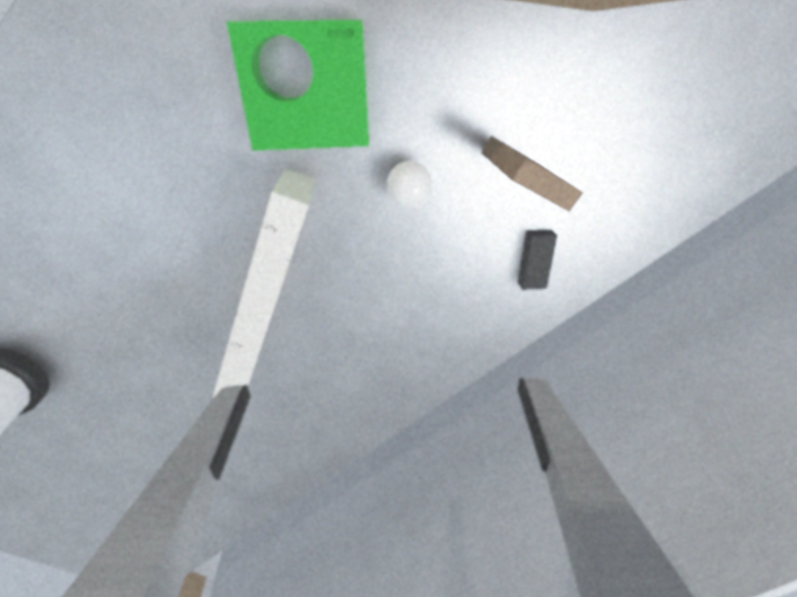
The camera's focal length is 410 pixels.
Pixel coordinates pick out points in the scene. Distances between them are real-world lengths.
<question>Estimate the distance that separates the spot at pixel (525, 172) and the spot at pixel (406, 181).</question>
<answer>roughly 10.5 cm</answer>
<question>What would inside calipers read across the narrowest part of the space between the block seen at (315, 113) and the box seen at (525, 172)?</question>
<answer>roughly 10.8 cm</answer>
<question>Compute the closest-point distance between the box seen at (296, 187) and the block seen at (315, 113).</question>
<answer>roughly 2.2 cm</answer>
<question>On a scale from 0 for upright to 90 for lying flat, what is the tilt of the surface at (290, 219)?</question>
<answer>roughly 90 deg</answer>
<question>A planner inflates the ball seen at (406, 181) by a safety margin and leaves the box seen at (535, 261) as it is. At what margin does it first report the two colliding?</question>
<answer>roughly 12.0 cm</answer>
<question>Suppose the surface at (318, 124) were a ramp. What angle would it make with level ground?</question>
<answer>roughly 0 deg</answer>
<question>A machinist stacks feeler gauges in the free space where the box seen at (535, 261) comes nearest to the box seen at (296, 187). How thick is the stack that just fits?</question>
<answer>roughly 22.5 cm</answer>
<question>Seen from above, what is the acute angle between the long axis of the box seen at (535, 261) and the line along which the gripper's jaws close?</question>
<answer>roughly 89 deg</answer>
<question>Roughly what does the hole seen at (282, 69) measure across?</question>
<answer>roughly 4.7 cm</answer>
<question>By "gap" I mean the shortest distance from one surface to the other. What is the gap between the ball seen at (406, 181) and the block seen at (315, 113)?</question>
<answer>roughly 3.1 cm</answer>
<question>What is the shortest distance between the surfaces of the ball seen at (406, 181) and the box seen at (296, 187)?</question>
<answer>roughly 6.7 cm</answer>
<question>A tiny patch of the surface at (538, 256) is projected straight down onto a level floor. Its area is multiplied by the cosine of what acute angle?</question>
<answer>roughly 0 deg</answer>
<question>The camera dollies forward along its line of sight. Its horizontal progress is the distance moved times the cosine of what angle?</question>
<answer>roughly 57 deg</answer>
